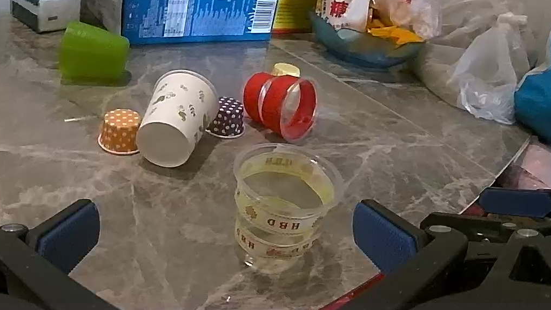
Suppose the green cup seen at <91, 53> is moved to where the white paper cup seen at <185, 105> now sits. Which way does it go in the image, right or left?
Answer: Right
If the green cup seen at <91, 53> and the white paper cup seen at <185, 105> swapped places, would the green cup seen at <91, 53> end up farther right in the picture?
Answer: Yes
